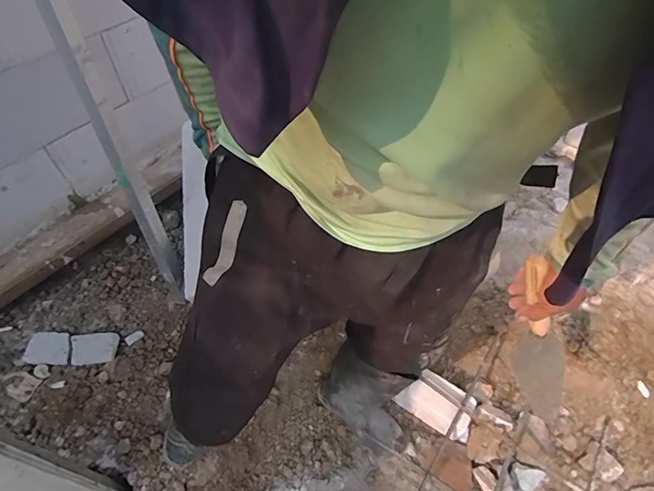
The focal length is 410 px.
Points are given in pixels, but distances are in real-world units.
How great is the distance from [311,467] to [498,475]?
18.59 inches

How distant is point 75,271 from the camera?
1194 mm

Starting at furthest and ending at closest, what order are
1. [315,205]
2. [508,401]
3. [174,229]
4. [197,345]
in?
[174,229], [508,401], [197,345], [315,205]

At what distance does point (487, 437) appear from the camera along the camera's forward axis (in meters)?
1.098

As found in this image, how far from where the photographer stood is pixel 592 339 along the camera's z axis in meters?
1.144

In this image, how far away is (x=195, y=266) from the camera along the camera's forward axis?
3.234 feet

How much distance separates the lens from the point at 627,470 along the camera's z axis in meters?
1.052

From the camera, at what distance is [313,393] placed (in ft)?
3.666

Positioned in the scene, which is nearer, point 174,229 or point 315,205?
point 315,205

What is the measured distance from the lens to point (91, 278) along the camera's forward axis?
3.893ft

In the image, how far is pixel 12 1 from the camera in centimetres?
85.7

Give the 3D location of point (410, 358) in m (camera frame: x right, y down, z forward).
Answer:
(0.152, 0.206, 0.754)

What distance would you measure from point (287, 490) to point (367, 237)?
2.823 ft

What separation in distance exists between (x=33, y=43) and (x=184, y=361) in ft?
2.829

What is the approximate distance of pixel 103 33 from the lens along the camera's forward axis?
1044 mm

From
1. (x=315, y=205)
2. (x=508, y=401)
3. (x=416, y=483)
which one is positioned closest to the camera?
(x=315, y=205)

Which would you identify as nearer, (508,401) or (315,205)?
(315,205)

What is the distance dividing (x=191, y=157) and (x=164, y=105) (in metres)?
0.228

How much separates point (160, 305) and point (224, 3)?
104.9 centimetres

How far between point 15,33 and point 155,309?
702mm

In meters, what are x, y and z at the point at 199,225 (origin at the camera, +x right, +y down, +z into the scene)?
(-0.329, -0.051, 1.063)

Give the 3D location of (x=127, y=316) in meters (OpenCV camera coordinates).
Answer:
(-0.531, 0.189, 1.098)

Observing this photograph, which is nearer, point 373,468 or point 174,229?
point 373,468
